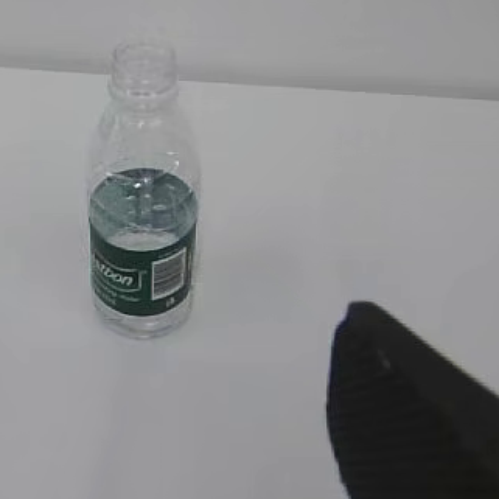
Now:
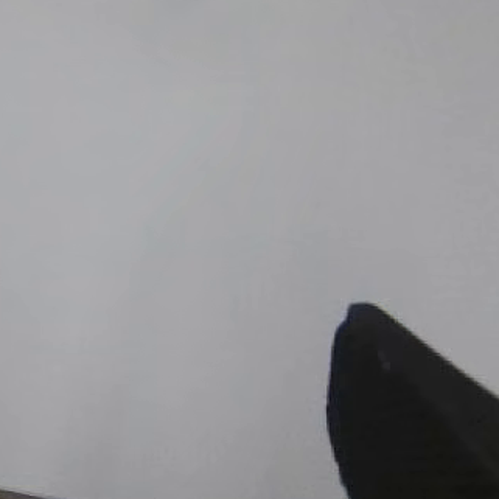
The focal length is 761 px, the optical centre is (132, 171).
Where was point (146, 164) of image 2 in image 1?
out of view
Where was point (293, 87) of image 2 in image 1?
[287, 485]
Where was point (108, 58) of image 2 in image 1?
[52, 441]
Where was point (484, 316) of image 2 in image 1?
out of view
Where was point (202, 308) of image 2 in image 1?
out of view
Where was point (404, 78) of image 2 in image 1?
hidden
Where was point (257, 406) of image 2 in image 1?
out of view
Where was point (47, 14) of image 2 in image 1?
out of view
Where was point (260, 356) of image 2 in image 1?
out of view
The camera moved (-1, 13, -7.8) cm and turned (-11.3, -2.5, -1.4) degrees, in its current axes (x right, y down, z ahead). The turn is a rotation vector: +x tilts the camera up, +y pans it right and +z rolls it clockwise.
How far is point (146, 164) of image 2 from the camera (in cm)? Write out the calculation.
In image 1: out of view, so can't triangulate
Estimated depth: about 43.5 cm
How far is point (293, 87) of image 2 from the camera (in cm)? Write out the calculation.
In image 1: (287, 485)
Lens distortion: small
Corrected for the turn = (287, 485) rotated by (11.3, 2.5, 1.4) degrees = (306, 326)
Parallax in y = 326 - 87 = 239 px
Pixels from centre = 326 - 171 = 155 px
Depth = (focal length * move down - pixels from centre * move ahead) / parallax = (761 * 13 - 155 * (-7.8)) / 239 = (9893 - (-1209)) / 239 = 11102 / 239 = 46.5 cm
